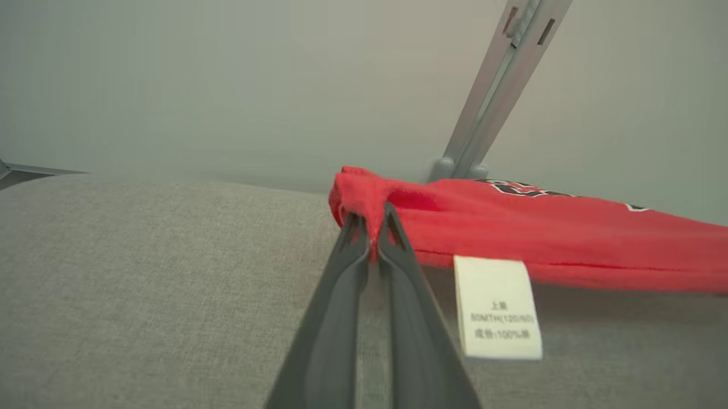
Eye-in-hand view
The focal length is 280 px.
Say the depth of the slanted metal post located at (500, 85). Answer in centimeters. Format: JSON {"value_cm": 44.2}
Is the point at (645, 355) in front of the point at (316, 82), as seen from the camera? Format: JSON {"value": true}
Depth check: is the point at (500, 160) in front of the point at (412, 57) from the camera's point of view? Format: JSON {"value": false}
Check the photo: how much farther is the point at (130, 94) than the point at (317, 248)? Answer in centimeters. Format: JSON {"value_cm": 25.9}
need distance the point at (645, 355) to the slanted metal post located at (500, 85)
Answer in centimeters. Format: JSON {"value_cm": 38.5}
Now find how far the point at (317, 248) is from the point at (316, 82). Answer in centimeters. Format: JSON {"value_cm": 32.8}
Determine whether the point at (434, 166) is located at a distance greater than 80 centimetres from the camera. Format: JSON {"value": false}
